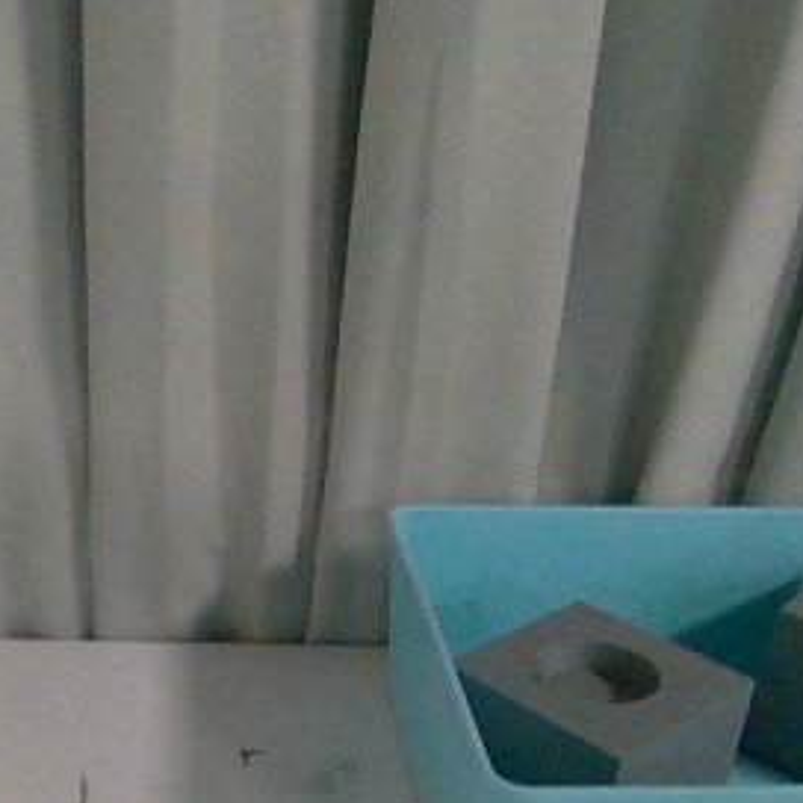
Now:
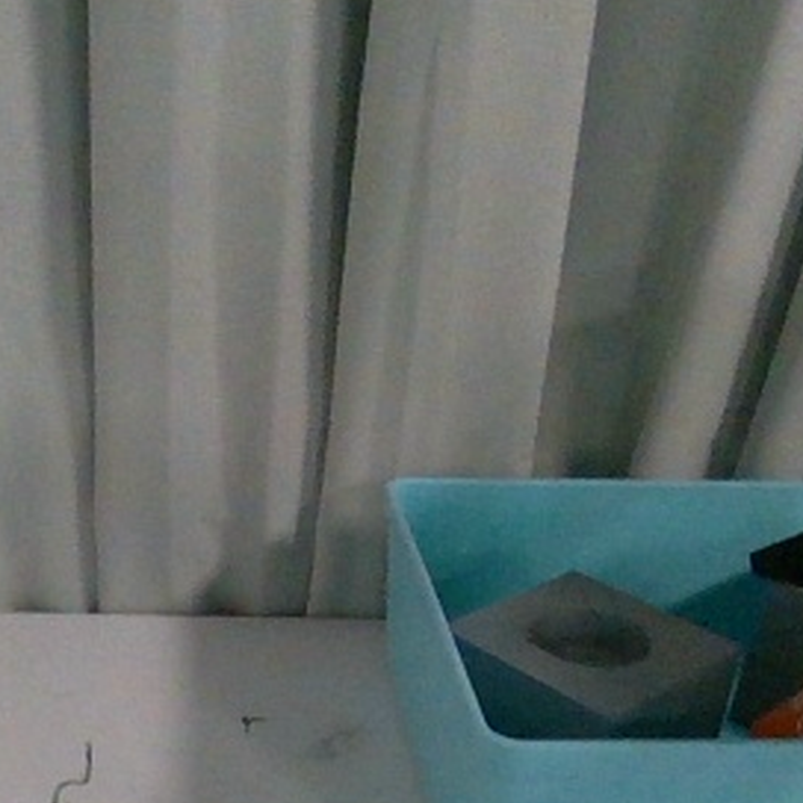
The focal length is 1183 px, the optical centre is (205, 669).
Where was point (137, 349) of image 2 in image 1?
[133, 373]
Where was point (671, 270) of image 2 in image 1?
[679, 292]
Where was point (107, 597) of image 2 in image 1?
[103, 624]
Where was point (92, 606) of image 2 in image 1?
[88, 633]
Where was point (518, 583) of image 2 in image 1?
[523, 613]
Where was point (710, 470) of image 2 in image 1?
[718, 496]
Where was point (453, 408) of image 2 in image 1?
[456, 433]
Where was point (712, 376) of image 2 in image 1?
[721, 400]
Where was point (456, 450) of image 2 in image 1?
[458, 475]
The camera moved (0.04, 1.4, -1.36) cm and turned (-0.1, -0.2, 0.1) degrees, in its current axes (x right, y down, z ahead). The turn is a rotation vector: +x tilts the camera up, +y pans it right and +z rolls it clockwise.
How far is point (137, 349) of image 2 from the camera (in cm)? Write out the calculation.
In image 1: (133, 373)
Lens distortion: small
Without the rotation = (133, 373) rotated by (0.1, 0.2, -0.1) degrees = (137, 371)
Parallax in y = 371 - 349 = 22 px
Pixels from centre = 371 - 669 = -298 px
Depth = (focal length · move down - pixels from centre · move ahead) / parallax = (1183 · 1.4 - (-298) · (-1.36)) / 22 = (1656.2 - 405.28) / 22 = 1250.92 / 22 = 56.9 cm
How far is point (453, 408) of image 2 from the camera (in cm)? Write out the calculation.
In image 1: (456, 433)
Lens distortion: small
Without the rotation = (456, 433) rotated by (0.1, 0.2, -0.1) degrees = (460, 430)
Parallax in y = 430 - 408 = 22 px
Pixels from centre = 430 - 669 = -239 px
Depth = (focal length · move down - pixels from centre · move ahead) / parallax = (1183 · 1.4 - (-239) · (-1.36)) / 22 = (1656.2 - 325.04) / 22 = 1331.16 / 22 = 60.5 cm
